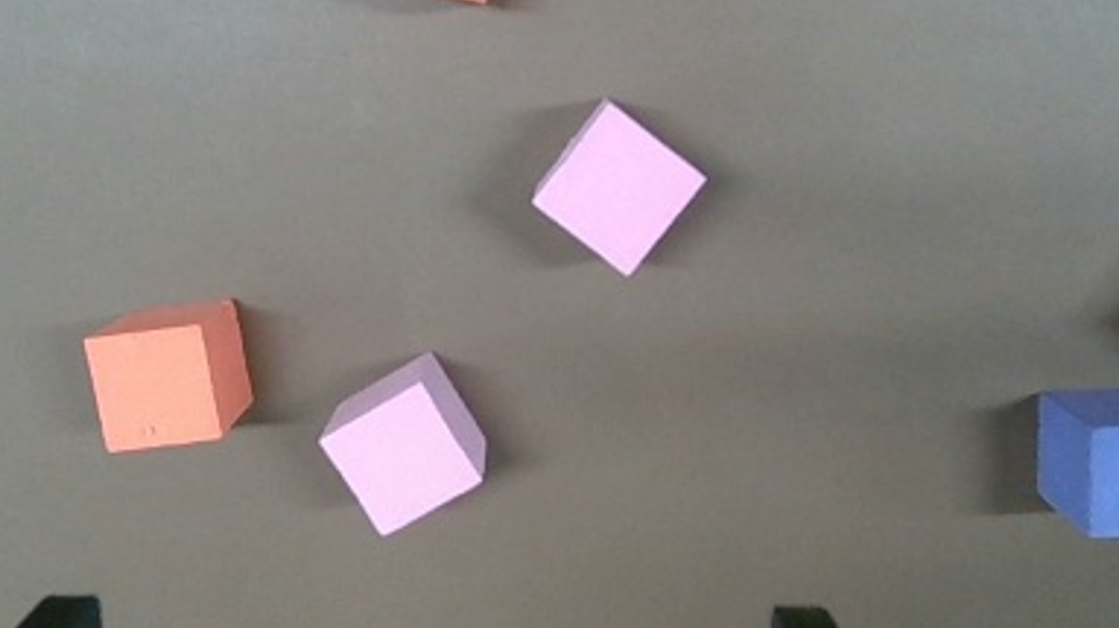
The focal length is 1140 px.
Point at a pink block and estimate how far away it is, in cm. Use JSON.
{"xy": [620, 182], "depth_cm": 53.7}
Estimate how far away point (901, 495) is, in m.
0.626
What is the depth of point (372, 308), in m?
0.614
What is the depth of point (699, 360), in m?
0.616
